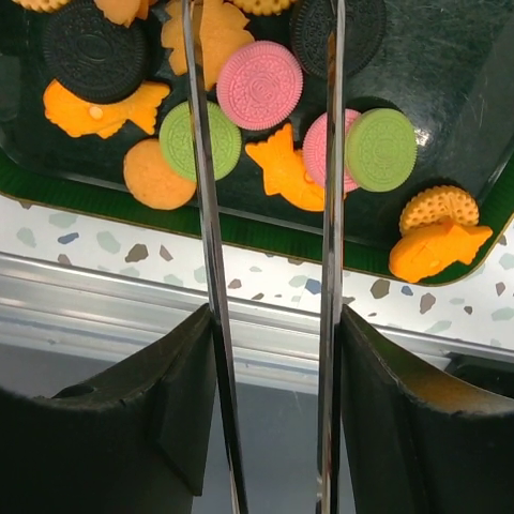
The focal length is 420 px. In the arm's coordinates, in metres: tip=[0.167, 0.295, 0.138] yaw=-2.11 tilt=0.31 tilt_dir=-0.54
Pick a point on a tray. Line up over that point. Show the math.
Tray: pixel (492, 79)
Spot straight below the gripper: (278, 190)
Gap right in the picture ≈ 0.114 m
Gap up in the picture ≈ 0.058 m
Picture right, in the arm's axes = (cos(yaw), sin(yaw)) = (cos(-2.11), sin(-2.11)) = (-0.513, -0.858)
Picture up, in the arm's axes = (-sin(yaw), cos(yaw)) = (0.858, -0.513)
Move = gap right × picture right + gap up × picture up = 0.114 × (-0.513, -0.858) + 0.058 × (0.858, -0.513) = (-0.009, -0.128) m
Target = tip + move = (0.167, 0.295) + (-0.009, -0.128) = (0.158, 0.167) m
Length of the move = √((-0.009)² + (-0.128)²) = 0.128 m
Lined up before the move (within 0.02 m)? 0.128 ≥ 0.02, so no
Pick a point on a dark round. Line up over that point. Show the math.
Dark round: pixel (94, 56)
Spot straight below the gripper: (278, 190)
Gap right in the picture ≈ -0.084 m
Gap up in the picture ≈ 0.072 m
Picture right, in the arm's axes = (cos(yaw), sin(yaw)) = (cos(-2.11), sin(-2.11)) = (-0.513, -0.858)
Picture up, in the arm's axes = (-sin(yaw), cos(yaw)) = (0.858, -0.513)
Move = gap right × picture right + gap up × picture up = -0.084 × (-0.513, -0.858) + 0.072 × (0.858, -0.513) = (0.105, 0.035) m
Target = tip + move = (0.167, 0.295) + (0.105, 0.035) = (0.272, 0.330) m
Length of the move = √(0.105² + 0.035²) = 0.111 m
Lined up before the move (within 0.02 m)? 0.111 ≥ 0.02, so no
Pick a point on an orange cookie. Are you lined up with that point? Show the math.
Orange cookie: pixel (151, 181)
Spot straight below the gripper: (278, 190)
Gap right in the picture ≈ -0.074 m
Gap up in the picture ≈ 0.003 m
Picture right, in the arm's axes = (cos(yaw), sin(yaw)) = (cos(-2.11), sin(-2.11)) = (-0.513, -0.858)
Picture up, in the arm's axes = (-sin(yaw), cos(yaw)) = (0.858, -0.513)
Move = gap right × picture right + gap up × picture up = -0.074 × (-0.513, -0.858) + 0.003 × (0.858, -0.513) = (0.041, 0.062) m
Target = tip + move = (0.167, 0.295) + (0.041, 0.062) = (0.208, 0.357) m
Length of the move = √(0.041² + 0.062²) = 0.074 m
Lined up (within 0.02 m)? 0.074 ≥ 0.02, so no
